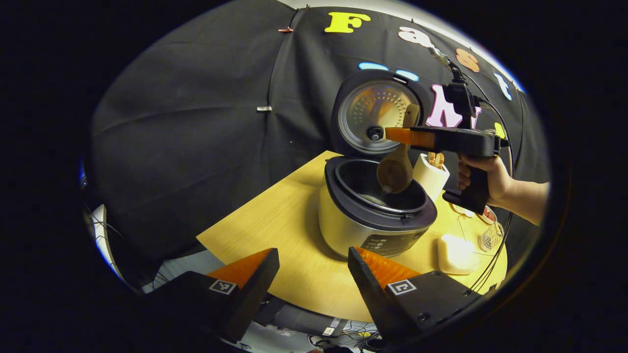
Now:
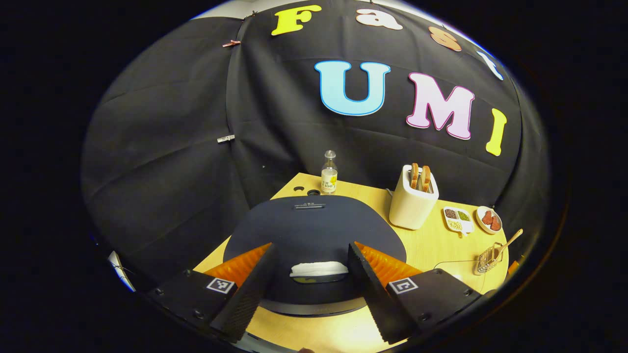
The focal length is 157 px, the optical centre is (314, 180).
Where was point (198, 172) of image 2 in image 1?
[230, 133]
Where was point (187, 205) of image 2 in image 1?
[209, 163]
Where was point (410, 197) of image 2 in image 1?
[429, 171]
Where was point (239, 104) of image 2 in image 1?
[283, 82]
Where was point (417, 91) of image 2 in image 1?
[436, 99]
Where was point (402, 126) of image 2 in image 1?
[421, 124]
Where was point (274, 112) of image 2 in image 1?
[316, 95]
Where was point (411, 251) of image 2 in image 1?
hidden
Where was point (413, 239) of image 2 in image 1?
hidden
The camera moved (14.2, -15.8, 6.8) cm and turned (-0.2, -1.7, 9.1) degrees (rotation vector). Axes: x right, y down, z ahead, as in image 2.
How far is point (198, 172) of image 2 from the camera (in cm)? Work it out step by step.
Same point in image 1: (230, 133)
Lens distortion: too large to triangulate
Depth by eye ≈ 63.9 cm
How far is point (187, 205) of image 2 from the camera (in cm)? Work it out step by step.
Same point in image 1: (209, 163)
Lens distortion: too large to triangulate
Depth by eye ≈ 60.2 cm
